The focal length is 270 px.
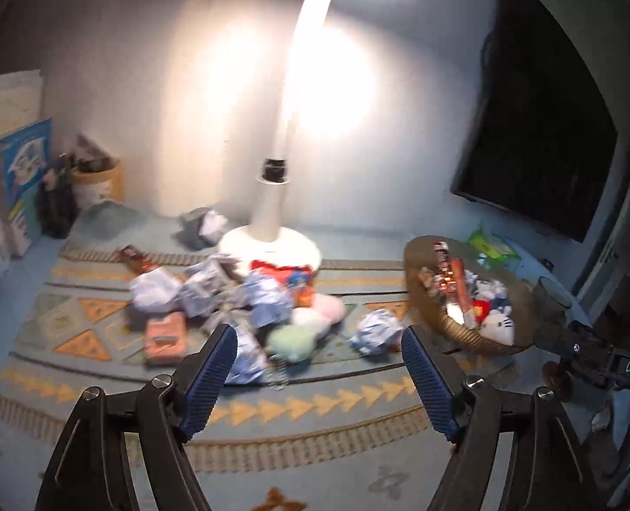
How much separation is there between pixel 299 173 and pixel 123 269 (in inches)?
13.33

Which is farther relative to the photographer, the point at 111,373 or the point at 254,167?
the point at 254,167

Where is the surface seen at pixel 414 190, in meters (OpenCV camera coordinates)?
(0.217, -0.142, 0.545)

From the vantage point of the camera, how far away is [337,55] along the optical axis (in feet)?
1.170

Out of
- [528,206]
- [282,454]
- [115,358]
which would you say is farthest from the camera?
[528,206]

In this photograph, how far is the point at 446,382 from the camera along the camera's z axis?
0.234 ft

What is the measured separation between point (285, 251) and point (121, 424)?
14.69 inches

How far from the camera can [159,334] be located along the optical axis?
0.764 ft

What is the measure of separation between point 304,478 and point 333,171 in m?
0.469

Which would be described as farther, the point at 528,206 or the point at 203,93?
the point at 528,206

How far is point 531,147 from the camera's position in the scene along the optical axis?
15.97 inches

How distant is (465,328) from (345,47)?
0.460m

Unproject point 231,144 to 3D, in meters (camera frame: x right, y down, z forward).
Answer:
(-0.142, -0.187, 0.410)

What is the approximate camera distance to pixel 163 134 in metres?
0.366

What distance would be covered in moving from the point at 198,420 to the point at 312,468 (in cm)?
17.7

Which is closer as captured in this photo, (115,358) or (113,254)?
(115,358)

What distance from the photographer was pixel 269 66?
348mm

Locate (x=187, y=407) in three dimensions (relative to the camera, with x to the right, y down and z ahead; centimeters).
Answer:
(-3.7, 4.4, 6.2)

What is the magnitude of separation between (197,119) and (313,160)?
219mm

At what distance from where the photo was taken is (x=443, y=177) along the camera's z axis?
542mm

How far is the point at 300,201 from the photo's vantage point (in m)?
0.502

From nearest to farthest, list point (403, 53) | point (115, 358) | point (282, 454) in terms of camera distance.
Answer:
point (282, 454) → point (115, 358) → point (403, 53)

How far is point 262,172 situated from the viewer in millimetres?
381
